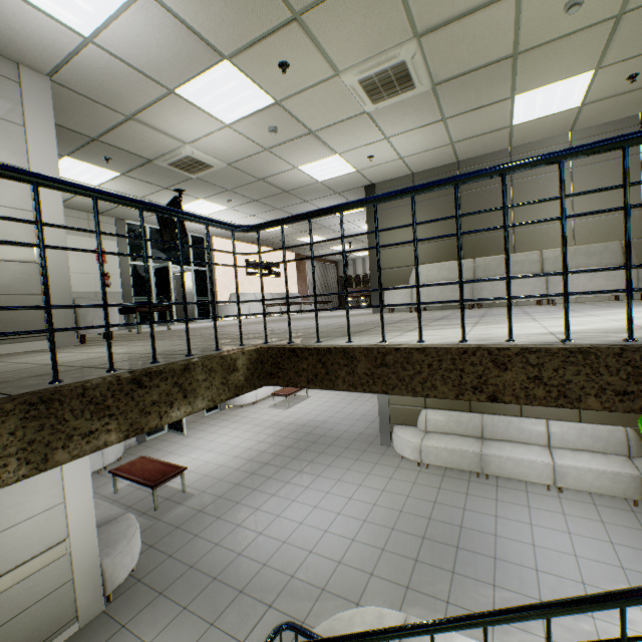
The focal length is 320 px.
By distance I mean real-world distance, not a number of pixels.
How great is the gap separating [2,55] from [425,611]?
26.5 ft

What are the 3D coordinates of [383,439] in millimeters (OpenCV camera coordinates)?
(1659, 3145, 8492)

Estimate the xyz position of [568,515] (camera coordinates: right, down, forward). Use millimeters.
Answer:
(4155, 3262, 5395)

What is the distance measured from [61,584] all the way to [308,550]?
10.4 ft

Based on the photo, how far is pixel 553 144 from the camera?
633 centimetres

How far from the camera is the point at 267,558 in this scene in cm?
491

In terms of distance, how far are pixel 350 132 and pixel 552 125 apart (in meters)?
3.75

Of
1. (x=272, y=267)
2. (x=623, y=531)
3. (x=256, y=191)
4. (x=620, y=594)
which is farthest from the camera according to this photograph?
(x=272, y=267)

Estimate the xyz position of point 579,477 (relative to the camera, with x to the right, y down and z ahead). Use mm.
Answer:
(4665, 2835, 5797)

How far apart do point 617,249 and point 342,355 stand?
21.7 feet

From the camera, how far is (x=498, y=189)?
684cm

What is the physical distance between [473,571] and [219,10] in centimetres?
736

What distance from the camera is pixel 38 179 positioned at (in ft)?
4.84

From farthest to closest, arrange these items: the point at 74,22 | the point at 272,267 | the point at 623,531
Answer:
the point at 272,267, the point at 623,531, the point at 74,22

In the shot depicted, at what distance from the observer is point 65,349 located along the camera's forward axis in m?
3.50

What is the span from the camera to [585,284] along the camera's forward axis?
5.56m

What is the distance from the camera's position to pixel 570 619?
12.1 ft

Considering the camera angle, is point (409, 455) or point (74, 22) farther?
point (409, 455)

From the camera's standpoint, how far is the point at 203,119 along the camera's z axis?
4984mm

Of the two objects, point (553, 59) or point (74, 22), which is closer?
point (74, 22)

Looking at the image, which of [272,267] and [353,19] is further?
[272,267]

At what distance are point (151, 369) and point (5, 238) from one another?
11.1 ft

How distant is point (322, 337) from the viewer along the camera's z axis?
2.84m
